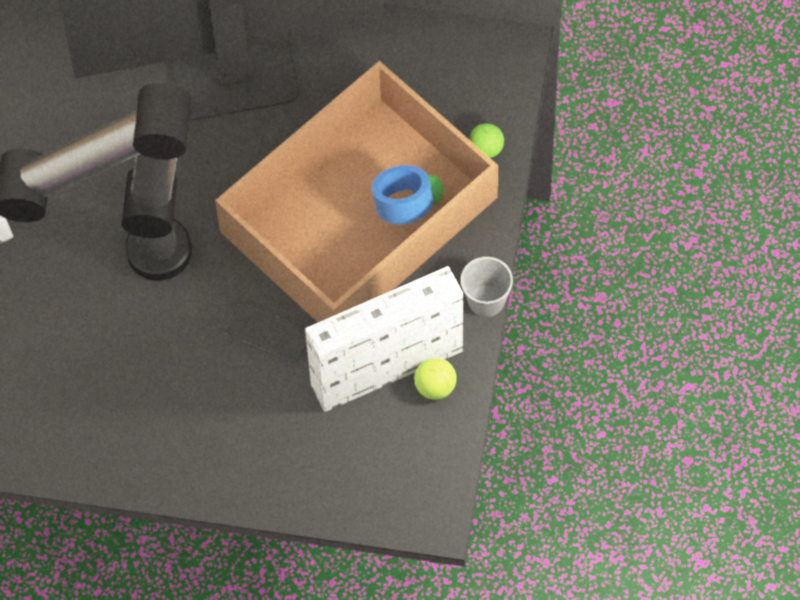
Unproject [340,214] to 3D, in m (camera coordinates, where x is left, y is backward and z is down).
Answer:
(0.106, -5.552, -0.153)

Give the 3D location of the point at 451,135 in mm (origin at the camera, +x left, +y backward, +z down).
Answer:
(-91, -5504, -292)

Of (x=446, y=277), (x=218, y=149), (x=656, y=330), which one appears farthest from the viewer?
(x=656, y=330)

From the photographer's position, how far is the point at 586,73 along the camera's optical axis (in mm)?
6467

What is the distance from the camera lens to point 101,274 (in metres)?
5.511

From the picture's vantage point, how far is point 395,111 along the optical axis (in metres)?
5.637

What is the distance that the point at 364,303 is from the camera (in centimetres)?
521.7

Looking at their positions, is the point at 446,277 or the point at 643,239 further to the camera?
the point at 643,239

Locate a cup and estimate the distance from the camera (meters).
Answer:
(486,285), 5.483 meters

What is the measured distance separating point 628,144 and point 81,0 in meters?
1.462

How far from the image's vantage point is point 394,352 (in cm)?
530.5

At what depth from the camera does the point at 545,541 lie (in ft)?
19.718

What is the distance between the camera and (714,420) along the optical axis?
6.116 metres

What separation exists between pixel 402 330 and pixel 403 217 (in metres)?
0.277

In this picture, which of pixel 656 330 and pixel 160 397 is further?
pixel 656 330

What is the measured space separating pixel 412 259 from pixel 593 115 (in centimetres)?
108.2

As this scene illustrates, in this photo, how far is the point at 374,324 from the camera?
519.9 cm

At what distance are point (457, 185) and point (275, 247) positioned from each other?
347 millimetres
